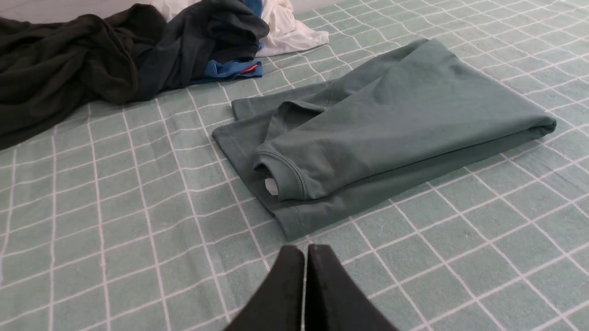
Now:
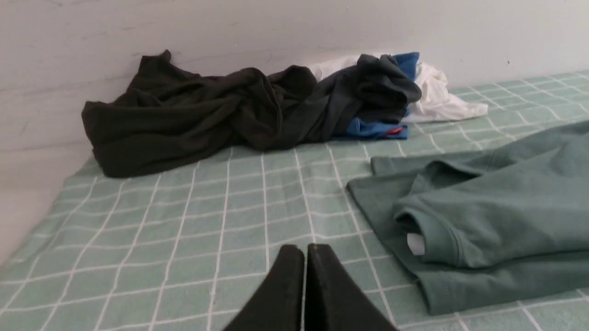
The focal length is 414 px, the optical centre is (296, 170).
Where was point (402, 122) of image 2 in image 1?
[256, 58]
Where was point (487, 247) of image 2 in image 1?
[325, 179]
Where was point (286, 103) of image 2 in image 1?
[137, 49]
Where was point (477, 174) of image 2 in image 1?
[319, 111]
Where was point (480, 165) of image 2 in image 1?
[322, 100]
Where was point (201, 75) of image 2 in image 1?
[32, 23]
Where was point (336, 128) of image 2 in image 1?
[194, 72]
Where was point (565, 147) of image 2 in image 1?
[384, 76]
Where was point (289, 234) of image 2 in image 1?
[164, 194]
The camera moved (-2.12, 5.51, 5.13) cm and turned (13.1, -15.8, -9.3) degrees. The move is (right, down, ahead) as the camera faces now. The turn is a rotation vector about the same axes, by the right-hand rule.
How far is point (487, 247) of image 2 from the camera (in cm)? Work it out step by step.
In image 1: (325, 179)
Lens distortion: small
Corrected for the turn = (325, 179) rotated by (-13.1, 15.8, 9.3) degrees = (438, 295)
Disparity in x = 438 - 487 = -49 px
Pixels from centre = 438 - 296 = 142 px
Depth = (focal length × move right - pixels from centre × move ahead) / disparity = (414 × (-2.12) - 142 × 5.13) / (-49) = (-877.68 - 728.46) / (-49) = -1606.14 / (-49) = 32.8 cm
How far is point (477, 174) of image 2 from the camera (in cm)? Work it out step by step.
In image 1: (319, 111)
Lens distortion: small
Corrected for the turn = (319, 111) rotated by (-13.1, 15.8, 9.3) degrees = (440, 220)
Disparity in y = 220 - 174 = 46 px
Pixels from centre = 220 - 170 = 50 px
Depth = (focal length × move down - pixels from centre × move ahead) / disparity = (414 × 5.51 - 50 × 5.13) / 46 = (2281.14 - 256.5) / 46 = 2024.64 / 46 = 44.0 cm
